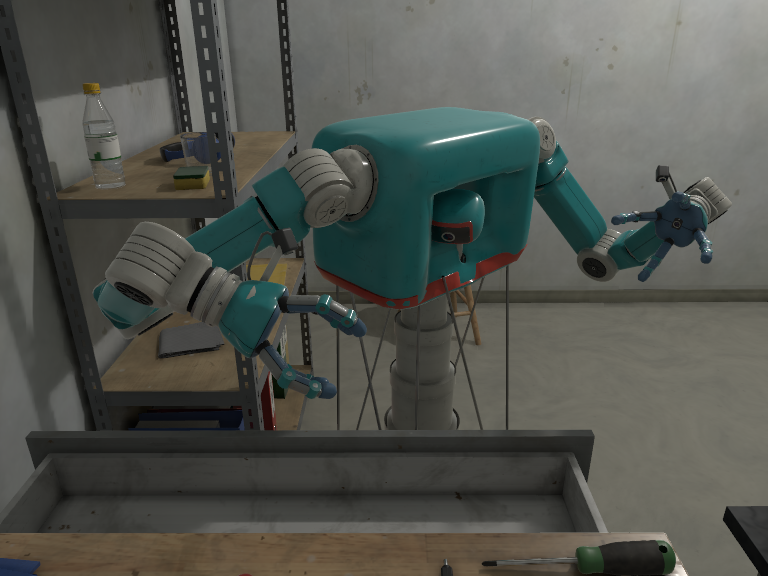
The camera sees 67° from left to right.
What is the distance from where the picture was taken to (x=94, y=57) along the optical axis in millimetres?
1449

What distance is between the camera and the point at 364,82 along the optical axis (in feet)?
8.894

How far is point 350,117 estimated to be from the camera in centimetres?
277.4

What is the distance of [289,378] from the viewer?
0.574 meters

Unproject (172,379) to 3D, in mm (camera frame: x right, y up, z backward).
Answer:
(-517, -224, -1431)

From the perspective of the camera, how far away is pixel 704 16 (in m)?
2.588

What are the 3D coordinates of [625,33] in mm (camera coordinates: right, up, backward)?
(1080, 1139, -2618)

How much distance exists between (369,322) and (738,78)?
2.064 metres

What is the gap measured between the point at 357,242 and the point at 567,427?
4.883 ft

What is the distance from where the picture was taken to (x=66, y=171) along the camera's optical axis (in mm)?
1321

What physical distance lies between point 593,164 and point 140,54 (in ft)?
6.810

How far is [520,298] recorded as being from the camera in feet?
10.279

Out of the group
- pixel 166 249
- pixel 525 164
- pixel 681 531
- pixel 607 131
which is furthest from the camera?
pixel 607 131

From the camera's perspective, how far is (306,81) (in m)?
2.711

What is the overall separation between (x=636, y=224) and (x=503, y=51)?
1.101 meters

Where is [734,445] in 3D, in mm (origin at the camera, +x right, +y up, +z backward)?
(1228, -552, -2051)

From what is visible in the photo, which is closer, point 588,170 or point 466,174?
point 466,174

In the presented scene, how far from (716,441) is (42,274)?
2150 mm

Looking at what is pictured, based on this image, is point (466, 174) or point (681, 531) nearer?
point (466, 174)

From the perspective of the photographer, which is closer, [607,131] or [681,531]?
[681,531]

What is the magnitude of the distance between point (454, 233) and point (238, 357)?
2.023 feet

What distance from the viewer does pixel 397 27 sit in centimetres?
261.7

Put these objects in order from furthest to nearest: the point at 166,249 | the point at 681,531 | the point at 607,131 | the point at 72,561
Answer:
the point at 607,131, the point at 681,531, the point at 72,561, the point at 166,249
